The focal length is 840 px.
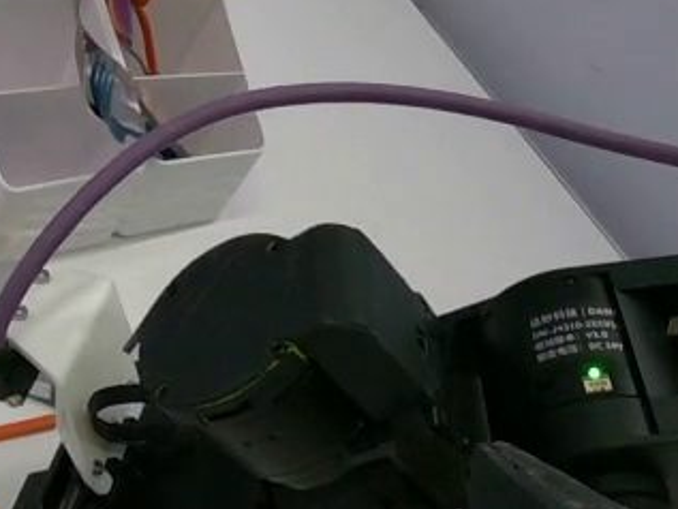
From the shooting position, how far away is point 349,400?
0.224 m

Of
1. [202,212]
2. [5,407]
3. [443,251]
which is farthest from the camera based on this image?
[443,251]

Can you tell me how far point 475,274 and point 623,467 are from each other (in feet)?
1.562

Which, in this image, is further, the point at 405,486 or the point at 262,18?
the point at 262,18

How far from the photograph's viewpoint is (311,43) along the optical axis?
0.800 metres

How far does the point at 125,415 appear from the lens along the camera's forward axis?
0.291 m

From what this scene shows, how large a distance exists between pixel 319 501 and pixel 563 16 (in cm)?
76.0

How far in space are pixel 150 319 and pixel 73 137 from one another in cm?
28.7

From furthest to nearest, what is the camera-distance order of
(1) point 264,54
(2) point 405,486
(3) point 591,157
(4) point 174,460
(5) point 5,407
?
(3) point 591,157 → (1) point 264,54 → (5) point 5,407 → (4) point 174,460 → (2) point 405,486

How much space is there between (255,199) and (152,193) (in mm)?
126

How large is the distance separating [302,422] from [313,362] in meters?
0.019

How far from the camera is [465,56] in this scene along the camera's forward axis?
3.270ft

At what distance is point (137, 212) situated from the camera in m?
0.513

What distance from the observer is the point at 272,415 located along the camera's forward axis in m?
0.213

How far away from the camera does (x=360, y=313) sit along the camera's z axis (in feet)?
0.681

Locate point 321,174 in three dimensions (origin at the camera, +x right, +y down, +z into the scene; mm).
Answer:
(-15, -62, 682)

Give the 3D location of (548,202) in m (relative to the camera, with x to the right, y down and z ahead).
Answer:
(0.197, -0.047, 0.834)

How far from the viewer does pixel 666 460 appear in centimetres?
22.8

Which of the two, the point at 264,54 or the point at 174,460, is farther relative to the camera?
the point at 264,54

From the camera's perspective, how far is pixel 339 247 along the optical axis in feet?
0.726

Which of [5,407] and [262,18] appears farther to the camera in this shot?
[262,18]

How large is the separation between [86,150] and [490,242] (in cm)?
37.2

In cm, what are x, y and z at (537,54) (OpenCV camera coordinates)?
(20.6, -20.6, 93.7)
